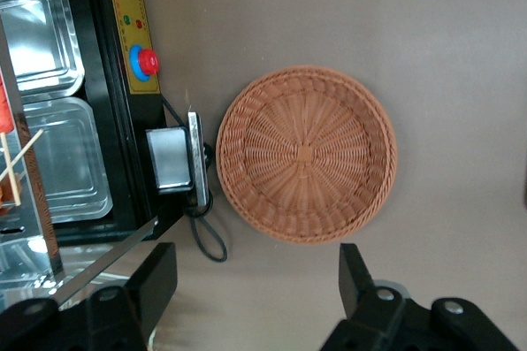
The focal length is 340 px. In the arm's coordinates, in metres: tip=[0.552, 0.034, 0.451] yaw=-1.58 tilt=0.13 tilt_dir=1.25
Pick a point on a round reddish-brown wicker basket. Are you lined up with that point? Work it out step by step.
Round reddish-brown wicker basket: at (307, 147)
Spot straight below the gripper: (308, 142)
Offset right in the image ≈ -0.001 m
Offset up in the image ≈ -0.008 m
Image right, in the arm's axes = (cos(yaw), sin(yaw)) = (cos(-1.58), sin(-1.58)) = (-0.009, -1.000)
Image up, in the arm's axes = (-sin(yaw), cos(yaw)) = (1.000, -0.009)
Move = offset right × image right + offset up × image up = -0.001 × (-0.009, -1.000) + (-0.008) × (1.000, -0.009) = (-0.008, 0.001) m
Target = tip + move = (0.552, 0.034) + (-0.008, 0.001) = (0.544, 0.035) m
Length of the move = √((-0.008)² + 0.001²) = 0.008 m
Lined up (within 0.02 m)? 0.008 < 0.02, so yes
